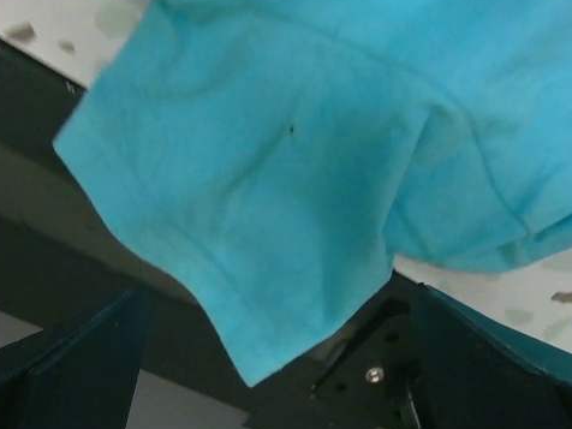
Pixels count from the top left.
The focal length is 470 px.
Distance from the spot at pixel (492, 0) to the spot at pixel (183, 125) (centimeters)? Roughly is fine.
=> 11
What's the depth of the spot at pixel (386, 289) in this frame (centimeters)? Roughly is fine.
=> 22
Work out how far the spot at pixel (183, 125) is from the camera's viewpoint. Answer in centimeters. Roughly is fine.
=> 17
Straight-line distance, the spot at pixel (386, 289) to the spot at pixel (34, 111) (centimeters)? Roughly is fine.
=> 16
Tell me the distance from the camera to the spot at pixel (141, 405). Answer in centimeters. Roughly is fine.
=> 24
the depth at the spot at pixel (34, 111) (centimeters)? Roughly is fine.
=> 17
